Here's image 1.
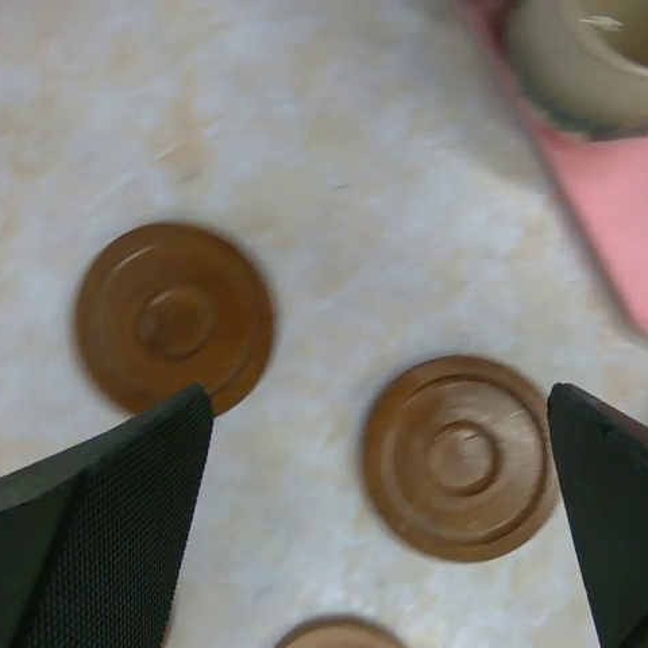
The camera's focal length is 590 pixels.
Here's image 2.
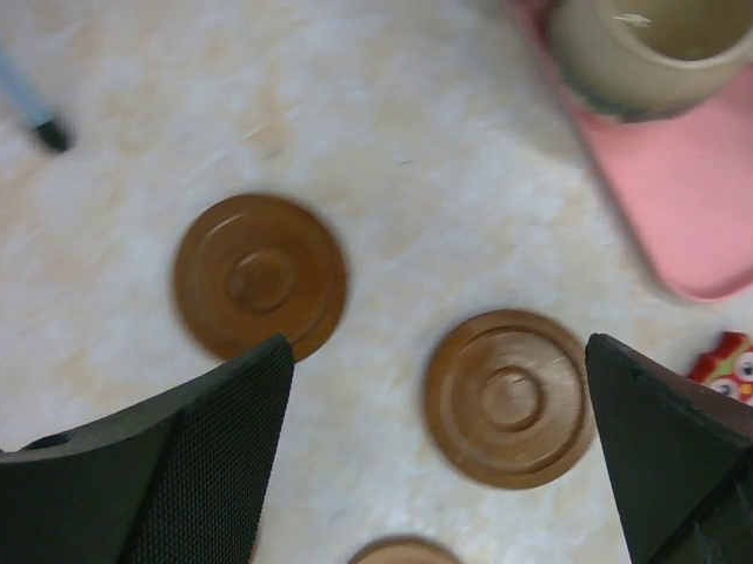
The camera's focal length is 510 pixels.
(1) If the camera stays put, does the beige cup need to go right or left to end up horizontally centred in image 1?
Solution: Left.
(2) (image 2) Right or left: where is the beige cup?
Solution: Right.
